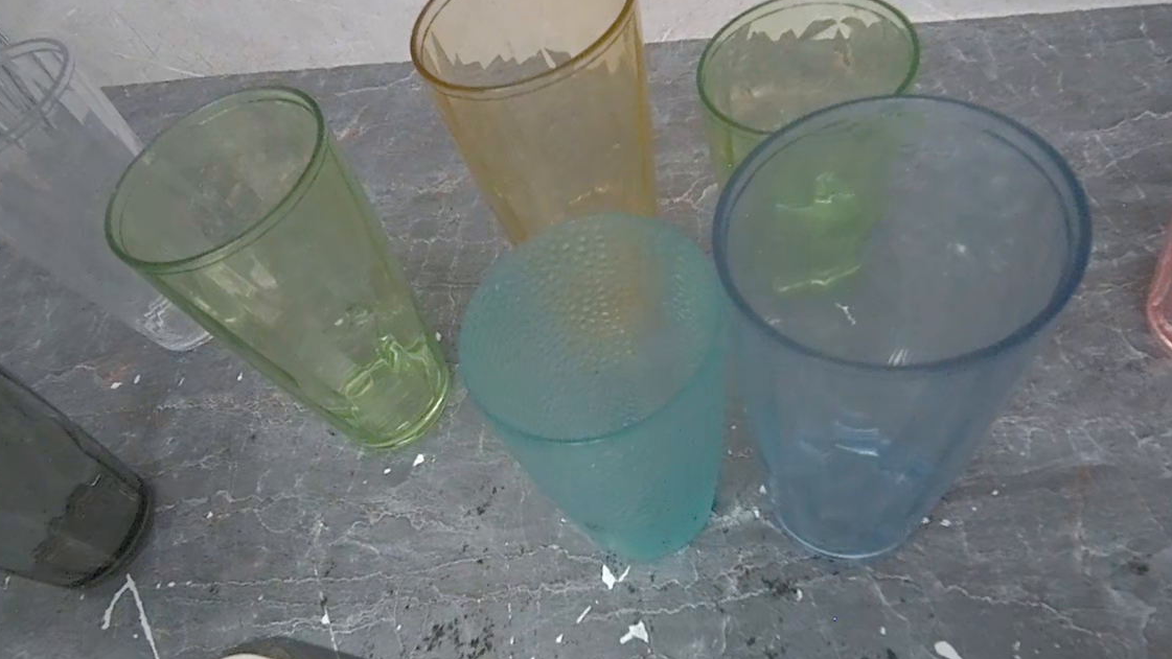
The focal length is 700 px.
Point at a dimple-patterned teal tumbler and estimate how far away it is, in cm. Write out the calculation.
Position in the image: (592, 349)
Endpoints: (466, 386), (722, 386)
Span in pixels = 722 - 466 = 256 px
True span ≈ 7.3 cm
Depth = focal length * true span / span in pixels = 700 * 7.3 / 256 = 20.0 cm
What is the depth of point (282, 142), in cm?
27.0
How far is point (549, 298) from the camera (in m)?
0.216
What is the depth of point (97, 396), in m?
0.417
